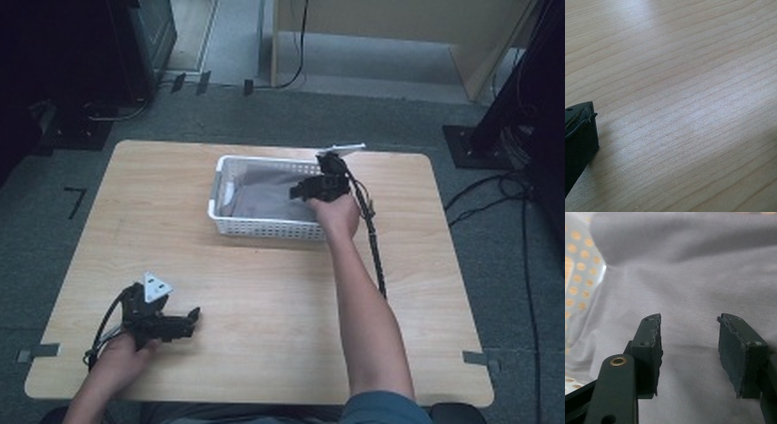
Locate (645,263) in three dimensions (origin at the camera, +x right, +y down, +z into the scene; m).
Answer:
(-0.027, -0.058, 0.205)

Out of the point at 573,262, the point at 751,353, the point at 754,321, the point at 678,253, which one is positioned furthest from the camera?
the point at 573,262

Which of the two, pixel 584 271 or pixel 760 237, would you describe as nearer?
pixel 760 237

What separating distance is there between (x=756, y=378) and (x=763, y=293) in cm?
8.3

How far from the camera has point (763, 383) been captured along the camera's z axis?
71 mm

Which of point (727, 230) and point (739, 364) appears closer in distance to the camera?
point (739, 364)

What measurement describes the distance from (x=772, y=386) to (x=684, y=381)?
10.3cm

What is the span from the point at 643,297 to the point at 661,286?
24 mm

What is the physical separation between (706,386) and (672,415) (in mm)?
40

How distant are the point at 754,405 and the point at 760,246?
11.3 centimetres

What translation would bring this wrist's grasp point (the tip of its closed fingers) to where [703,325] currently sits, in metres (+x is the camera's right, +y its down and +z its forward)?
(0.016, 0.000, 0.047)

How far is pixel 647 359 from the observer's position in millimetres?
75

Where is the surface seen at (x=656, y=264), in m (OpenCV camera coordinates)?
(-0.015, -0.055, 0.197)

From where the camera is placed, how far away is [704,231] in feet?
0.57

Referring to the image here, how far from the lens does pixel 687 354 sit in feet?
0.53

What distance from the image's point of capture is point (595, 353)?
0.20 m

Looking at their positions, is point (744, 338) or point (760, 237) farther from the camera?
point (760, 237)

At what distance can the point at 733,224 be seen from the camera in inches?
6.27

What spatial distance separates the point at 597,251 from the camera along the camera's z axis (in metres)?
0.23

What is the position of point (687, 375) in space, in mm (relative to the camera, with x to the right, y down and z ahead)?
(14, 48, 159)

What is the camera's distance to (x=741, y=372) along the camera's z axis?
0.07 m

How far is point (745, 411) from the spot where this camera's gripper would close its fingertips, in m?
0.06

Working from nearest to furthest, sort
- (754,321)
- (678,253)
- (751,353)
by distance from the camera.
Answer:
(751,353)
(754,321)
(678,253)

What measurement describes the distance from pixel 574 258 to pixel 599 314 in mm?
67

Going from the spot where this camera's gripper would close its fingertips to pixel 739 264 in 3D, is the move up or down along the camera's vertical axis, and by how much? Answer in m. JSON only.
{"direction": "up", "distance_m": 0.049}

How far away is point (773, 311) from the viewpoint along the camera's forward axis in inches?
5.21

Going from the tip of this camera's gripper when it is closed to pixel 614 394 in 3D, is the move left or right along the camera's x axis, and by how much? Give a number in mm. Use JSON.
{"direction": "left", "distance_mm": 27}
